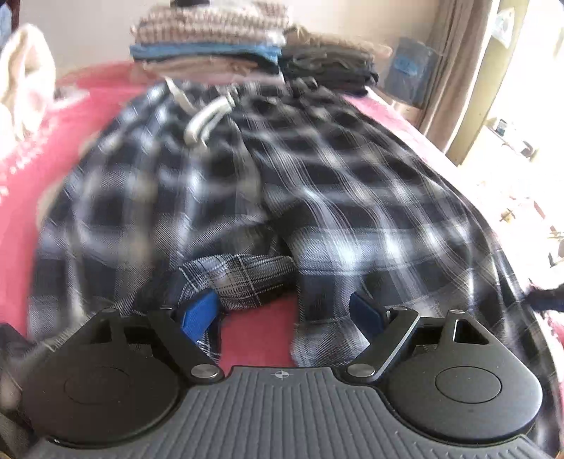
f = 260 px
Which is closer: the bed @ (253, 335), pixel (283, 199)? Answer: It's the bed @ (253, 335).
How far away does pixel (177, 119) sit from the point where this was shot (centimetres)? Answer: Around 27.4 cm.
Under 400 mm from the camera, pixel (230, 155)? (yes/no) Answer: Yes.
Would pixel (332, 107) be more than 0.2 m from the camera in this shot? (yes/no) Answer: Yes.
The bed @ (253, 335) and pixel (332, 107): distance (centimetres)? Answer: Around 33.8 cm, point to point.
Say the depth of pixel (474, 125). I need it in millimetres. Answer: That's 1268 mm.
